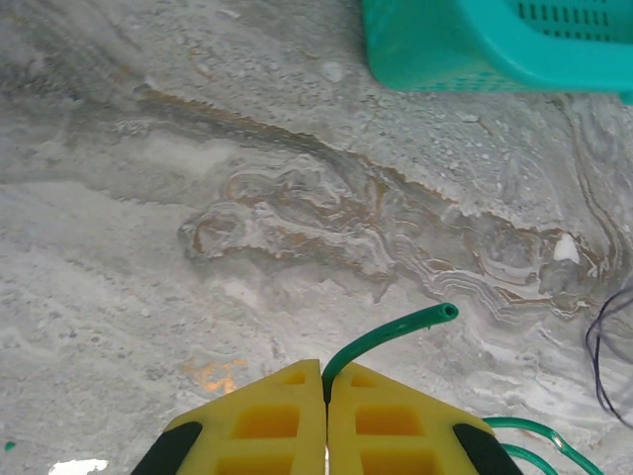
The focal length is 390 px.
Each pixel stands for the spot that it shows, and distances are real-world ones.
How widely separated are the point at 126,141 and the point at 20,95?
4.0 centimetres

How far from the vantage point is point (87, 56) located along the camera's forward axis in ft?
0.511

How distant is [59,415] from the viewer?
15.1 cm

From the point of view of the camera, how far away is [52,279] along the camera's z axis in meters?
0.151

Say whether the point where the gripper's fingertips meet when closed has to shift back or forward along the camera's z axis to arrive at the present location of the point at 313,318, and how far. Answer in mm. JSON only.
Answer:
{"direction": "forward", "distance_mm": 92}

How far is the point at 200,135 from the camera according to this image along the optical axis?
17.0 cm

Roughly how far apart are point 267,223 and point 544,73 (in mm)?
120

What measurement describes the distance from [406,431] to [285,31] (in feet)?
0.582

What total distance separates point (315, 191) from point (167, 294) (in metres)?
0.081

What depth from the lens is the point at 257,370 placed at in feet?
0.578

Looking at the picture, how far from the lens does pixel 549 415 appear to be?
0.233 metres

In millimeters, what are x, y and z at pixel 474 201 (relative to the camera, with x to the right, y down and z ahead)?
(86, -21, 217)

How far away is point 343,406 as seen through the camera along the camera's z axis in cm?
6.9

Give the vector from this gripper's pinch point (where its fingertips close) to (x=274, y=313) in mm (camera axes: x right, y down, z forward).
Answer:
(-23, 0, 86)

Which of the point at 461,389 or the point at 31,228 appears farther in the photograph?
the point at 461,389

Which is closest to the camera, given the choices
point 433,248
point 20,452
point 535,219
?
point 20,452

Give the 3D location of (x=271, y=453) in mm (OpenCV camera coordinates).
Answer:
(-8, 33, 59)

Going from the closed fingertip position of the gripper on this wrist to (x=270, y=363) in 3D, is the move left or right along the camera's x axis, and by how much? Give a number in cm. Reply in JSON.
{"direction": "left", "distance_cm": 2.5}

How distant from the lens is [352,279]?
0.631ft

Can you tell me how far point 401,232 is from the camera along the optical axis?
20.2 cm

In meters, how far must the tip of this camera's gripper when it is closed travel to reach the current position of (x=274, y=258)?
0.093

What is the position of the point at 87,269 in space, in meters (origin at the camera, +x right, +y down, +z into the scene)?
(-0.094, 0.013, 0.155)

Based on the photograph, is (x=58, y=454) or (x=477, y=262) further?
(x=477, y=262)

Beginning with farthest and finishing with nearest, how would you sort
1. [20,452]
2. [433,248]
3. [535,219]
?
1. [535,219]
2. [433,248]
3. [20,452]

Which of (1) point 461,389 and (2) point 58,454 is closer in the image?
(2) point 58,454

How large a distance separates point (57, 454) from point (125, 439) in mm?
24

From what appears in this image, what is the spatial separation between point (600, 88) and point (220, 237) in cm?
14.5
